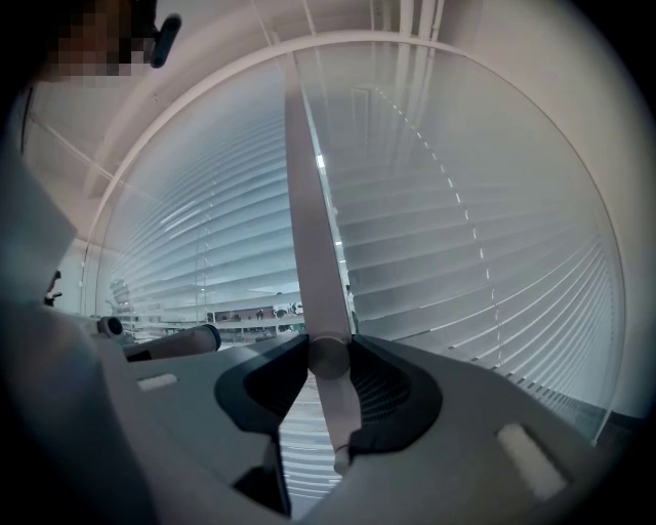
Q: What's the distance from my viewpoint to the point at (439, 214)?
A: 170 mm
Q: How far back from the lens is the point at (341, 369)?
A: 95 mm
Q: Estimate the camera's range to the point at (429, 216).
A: 172 mm
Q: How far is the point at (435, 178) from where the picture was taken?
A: 182 mm
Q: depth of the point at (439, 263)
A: 158 mm
